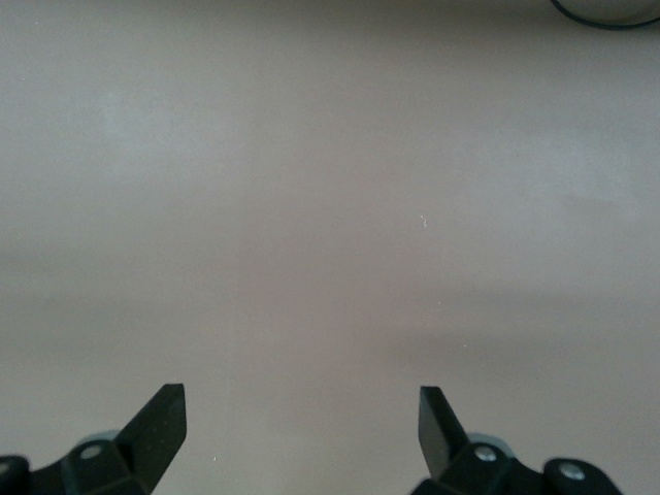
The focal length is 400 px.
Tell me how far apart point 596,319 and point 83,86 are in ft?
2.697

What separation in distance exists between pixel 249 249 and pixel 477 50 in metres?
0.427

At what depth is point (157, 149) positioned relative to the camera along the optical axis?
56.1cm

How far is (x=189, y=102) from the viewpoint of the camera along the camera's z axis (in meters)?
0.554

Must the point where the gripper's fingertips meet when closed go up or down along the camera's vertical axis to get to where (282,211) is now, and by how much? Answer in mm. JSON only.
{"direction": "up", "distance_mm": 113}

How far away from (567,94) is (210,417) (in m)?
0.710

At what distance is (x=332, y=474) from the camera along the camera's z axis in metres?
0.628

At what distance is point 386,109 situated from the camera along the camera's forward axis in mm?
559

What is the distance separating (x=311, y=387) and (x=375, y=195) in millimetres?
305

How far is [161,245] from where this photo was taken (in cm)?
57.9

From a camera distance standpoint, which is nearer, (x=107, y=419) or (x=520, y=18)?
(x=520, y=18)

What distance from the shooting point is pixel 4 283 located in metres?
0.581

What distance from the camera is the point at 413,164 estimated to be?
0.570m

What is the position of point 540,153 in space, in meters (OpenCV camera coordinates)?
(0.300, -0.138, 0.571)

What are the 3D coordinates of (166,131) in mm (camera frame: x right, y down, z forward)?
(-234, -166, 558)

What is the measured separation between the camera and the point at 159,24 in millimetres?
540

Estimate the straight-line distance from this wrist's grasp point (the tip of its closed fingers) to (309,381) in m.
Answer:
0.467

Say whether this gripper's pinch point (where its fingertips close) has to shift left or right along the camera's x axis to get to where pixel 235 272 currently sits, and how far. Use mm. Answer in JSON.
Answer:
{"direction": "left", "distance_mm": 131}

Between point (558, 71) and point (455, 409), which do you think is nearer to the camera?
point (558, 71)

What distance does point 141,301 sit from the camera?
589 millimetres

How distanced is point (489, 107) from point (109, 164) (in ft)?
1.785

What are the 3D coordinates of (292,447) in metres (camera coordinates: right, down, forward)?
(-0.063, 0.310, 0.622)

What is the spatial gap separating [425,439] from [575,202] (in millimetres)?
565

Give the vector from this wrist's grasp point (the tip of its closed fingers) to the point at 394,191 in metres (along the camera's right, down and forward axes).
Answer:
(0.100, -0.143, 0.410)
